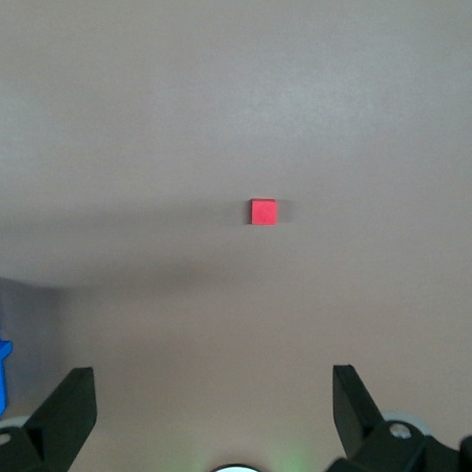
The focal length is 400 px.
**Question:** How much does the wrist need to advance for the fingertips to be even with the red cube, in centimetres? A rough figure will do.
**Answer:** 44

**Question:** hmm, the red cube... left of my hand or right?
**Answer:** right

